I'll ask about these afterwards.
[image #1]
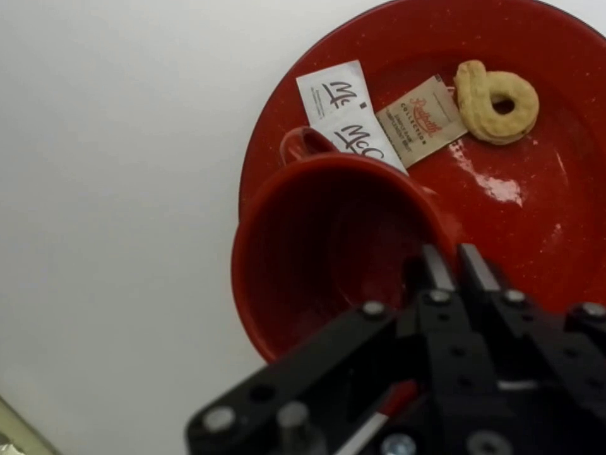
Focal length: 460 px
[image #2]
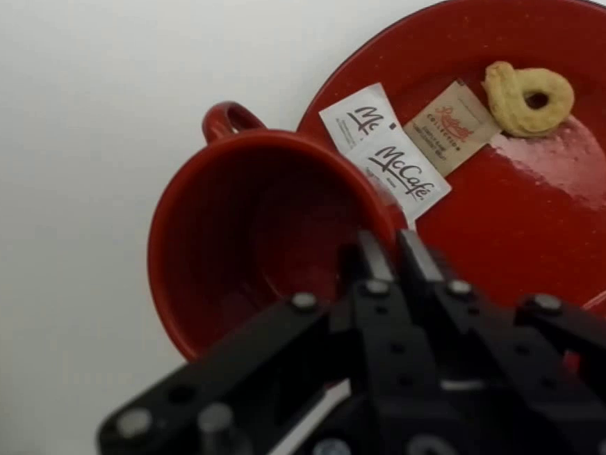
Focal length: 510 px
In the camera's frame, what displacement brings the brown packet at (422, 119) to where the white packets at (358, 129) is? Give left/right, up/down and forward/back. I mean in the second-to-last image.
left: 0.041 m / down: 0.007 m / back: 0.001 m
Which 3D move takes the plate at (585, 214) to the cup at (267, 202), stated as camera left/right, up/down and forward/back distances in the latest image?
left: 0.195 m / up: 0.006 m / back: 0.073 m
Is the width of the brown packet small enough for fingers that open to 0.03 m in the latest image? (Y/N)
N
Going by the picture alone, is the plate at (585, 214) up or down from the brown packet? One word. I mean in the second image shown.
down
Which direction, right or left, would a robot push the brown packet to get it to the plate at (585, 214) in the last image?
right
